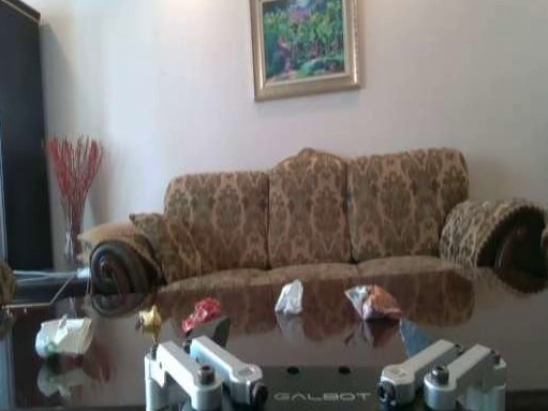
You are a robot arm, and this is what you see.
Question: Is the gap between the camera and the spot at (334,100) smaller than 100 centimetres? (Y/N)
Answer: N.

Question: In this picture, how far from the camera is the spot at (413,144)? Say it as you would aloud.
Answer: Two hundred forty-seven centimetres.

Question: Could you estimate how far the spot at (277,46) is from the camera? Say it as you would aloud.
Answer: Two hundred sixty-six centimetres.

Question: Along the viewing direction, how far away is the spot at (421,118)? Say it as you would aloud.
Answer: Two hundred forty-seven centimetres.

